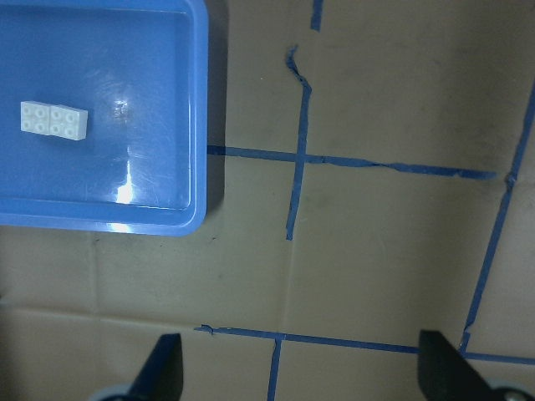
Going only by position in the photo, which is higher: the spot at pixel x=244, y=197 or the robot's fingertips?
In the photo, the spot at pixel x=244, y=197 appears higher than the robot's fingertips.
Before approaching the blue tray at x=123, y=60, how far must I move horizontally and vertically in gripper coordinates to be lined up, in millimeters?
It's 171 millimeters left and 179 millimeters up in the gripper's frame.
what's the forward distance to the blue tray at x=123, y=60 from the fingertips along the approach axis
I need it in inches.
Looks like 11.1 inches.
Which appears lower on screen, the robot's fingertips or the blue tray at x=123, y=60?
In the camera image, the robot's fingertips appear lower than the blue tray at x=123, y=60.
